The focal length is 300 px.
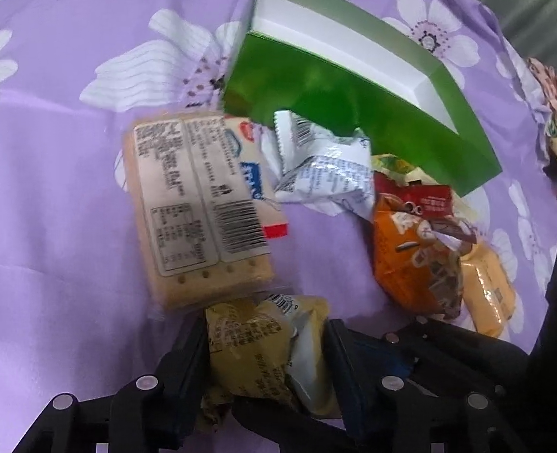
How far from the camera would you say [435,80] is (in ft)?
1.103

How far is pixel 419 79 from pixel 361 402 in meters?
0.430

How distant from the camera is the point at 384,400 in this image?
0.068 metres

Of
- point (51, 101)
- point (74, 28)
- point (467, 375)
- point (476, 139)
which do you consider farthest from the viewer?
point (476, 139)

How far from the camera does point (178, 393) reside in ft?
0.228

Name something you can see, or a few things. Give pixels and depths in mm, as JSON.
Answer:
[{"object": "yellow snack packet", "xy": [253, 348], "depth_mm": 93}]

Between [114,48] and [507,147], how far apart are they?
760 mm

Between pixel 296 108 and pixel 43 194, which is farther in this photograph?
pixel 296 108

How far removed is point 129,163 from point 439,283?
194 mm

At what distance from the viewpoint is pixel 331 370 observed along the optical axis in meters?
0.096

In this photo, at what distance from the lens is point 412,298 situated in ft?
0.579

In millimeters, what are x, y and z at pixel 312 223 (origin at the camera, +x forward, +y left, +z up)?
(189, -22, 2)

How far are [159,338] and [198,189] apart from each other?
0.071 metres

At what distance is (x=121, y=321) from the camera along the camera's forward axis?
115mm

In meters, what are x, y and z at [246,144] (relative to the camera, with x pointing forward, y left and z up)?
(0.176, 0.019, 0.050)

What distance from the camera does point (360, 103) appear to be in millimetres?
187

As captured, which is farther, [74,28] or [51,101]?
[74,28]

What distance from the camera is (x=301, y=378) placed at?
3.68 inches
